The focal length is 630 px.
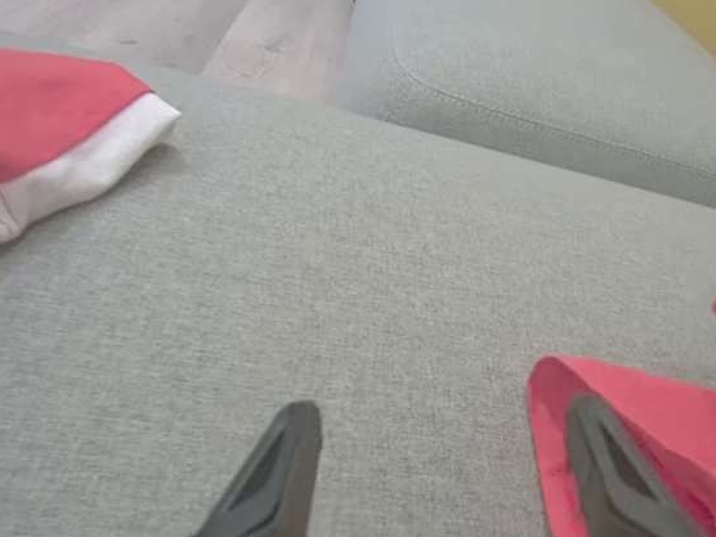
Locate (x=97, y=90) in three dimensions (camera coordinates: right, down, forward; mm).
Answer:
(-100, -68, 270)

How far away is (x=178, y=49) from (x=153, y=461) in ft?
4.449

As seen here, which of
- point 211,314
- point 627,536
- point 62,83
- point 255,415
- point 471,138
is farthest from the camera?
point 471,138

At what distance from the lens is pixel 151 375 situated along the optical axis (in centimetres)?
19.1

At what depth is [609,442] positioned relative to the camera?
0.286ft

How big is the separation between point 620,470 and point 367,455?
0.107 metres

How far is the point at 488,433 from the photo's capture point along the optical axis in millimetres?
196

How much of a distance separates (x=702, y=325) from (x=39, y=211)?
0.889 ft

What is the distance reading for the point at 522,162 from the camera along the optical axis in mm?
390

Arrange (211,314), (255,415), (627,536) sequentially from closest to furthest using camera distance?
1. (627,536)
2. (255,415)
3. (211,314)

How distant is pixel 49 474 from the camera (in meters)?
0.161

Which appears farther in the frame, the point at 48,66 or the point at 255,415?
the point at 48,66

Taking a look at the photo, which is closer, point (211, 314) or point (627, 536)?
point (627, 536)

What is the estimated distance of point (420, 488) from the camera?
0.176 meters

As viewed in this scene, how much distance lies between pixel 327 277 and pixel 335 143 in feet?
0.402

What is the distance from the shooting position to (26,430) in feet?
0.559

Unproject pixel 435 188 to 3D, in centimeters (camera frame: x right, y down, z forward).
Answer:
(4.0, -4.0, 32.4)

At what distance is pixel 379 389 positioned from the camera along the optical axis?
0.203 meters

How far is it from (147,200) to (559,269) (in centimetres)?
17.5

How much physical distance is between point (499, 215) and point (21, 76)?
20.5 centimetres

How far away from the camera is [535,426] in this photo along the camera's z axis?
0.656 ft

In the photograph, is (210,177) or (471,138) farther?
(471,138)

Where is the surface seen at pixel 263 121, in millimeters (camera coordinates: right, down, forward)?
(-47, -74, 348)
